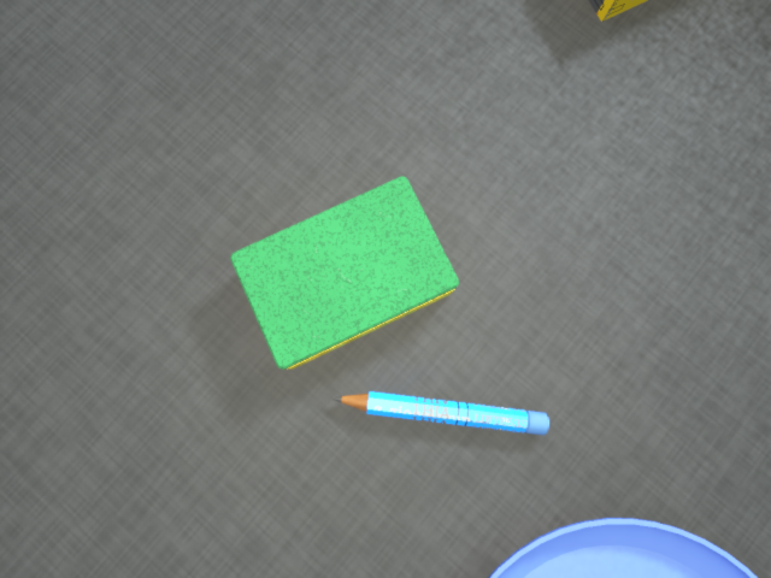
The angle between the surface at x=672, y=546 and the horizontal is 26 deg.
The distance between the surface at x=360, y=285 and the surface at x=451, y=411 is 7 centimeters.
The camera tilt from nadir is 9 deg.
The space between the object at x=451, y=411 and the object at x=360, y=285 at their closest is 2 centimeters.
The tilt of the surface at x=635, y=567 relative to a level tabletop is 0 deg.
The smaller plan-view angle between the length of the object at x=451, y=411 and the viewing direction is 83 deg.
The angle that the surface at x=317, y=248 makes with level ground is 0 deg.
